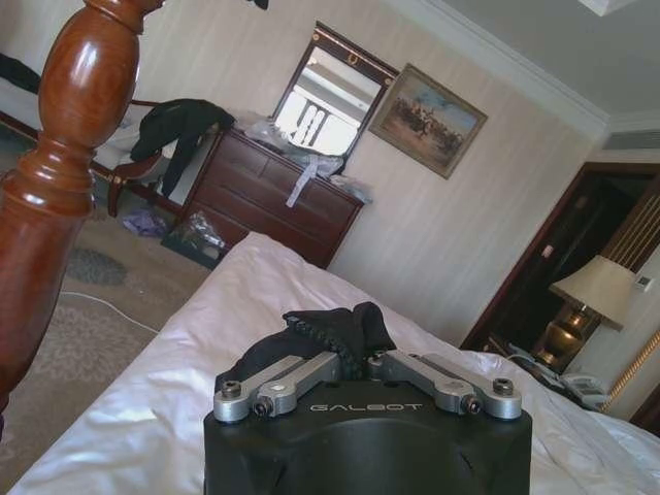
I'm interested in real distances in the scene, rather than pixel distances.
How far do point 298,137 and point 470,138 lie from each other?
4.778ft

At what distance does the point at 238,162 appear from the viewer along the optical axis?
2.926 m

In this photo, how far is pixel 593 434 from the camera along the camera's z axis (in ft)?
4.487

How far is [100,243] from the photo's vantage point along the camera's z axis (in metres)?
2.243

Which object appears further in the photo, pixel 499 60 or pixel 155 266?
pixel 499 60

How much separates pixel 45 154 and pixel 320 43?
123.43 inches

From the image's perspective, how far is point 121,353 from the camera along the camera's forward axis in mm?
1536

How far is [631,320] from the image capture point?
2369mm

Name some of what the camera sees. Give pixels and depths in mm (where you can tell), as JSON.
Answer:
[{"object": "wooden stand", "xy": [45, 197], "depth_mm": 431}, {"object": "clothes", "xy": [334, 328]}]

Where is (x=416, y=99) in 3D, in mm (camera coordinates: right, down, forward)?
(692, -1267, 3338)

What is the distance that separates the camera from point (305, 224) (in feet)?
9.990

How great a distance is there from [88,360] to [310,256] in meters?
1.861

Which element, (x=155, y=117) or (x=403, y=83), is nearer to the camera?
(x=155, y=117)

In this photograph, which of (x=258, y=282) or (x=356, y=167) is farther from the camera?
(x=356, y=167)

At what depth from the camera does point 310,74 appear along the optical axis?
3203mm

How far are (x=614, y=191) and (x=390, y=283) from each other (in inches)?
78.69

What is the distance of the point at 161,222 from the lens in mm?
2831

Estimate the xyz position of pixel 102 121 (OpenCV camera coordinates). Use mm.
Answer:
(-244, -141, 429)
